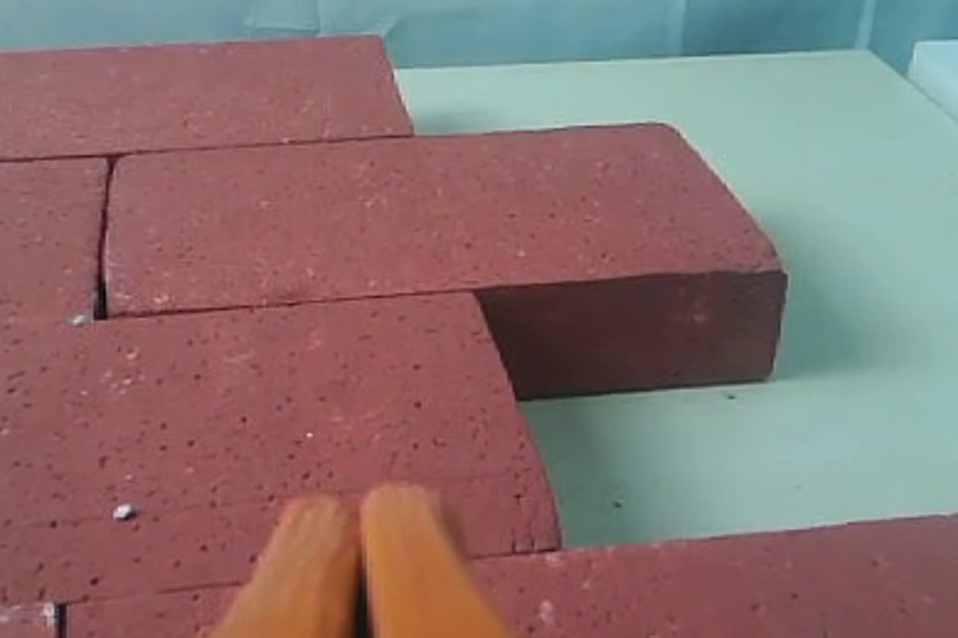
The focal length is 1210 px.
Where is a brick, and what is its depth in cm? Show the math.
Position in the image: (624, 274)
Edge pixels: (108, 290), (774, 249)
Apparent size = √((774 − 108)² + (290 − 249)²) = 667 px
Actual size ≈ 22.9 cm
Distance from the camera = focal length × actual size / apparent size = 1210 × 22.9 / 667 = 41.5 cm
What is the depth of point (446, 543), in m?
0.104
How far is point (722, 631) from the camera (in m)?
0.277
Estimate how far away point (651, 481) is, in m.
0.398
